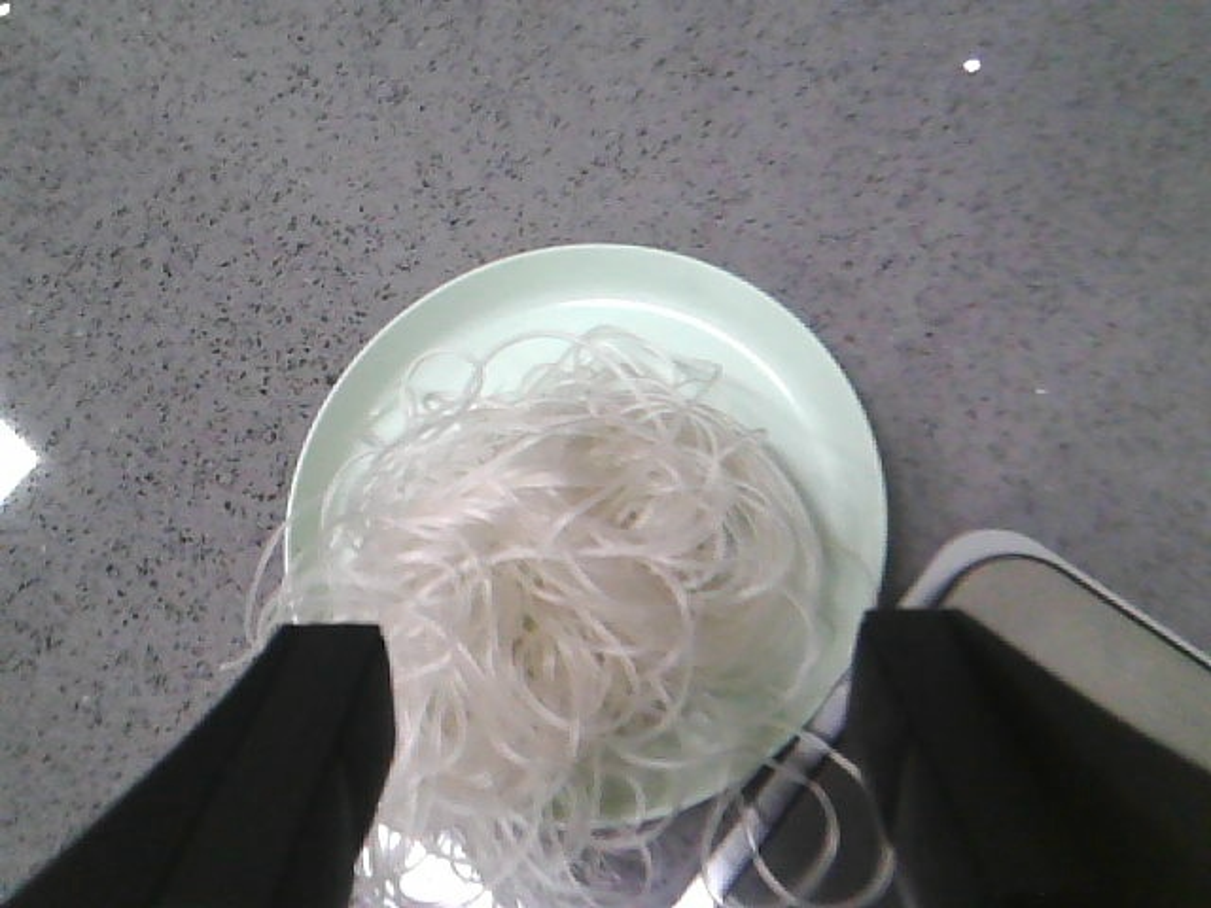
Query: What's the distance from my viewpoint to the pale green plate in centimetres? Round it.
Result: 30
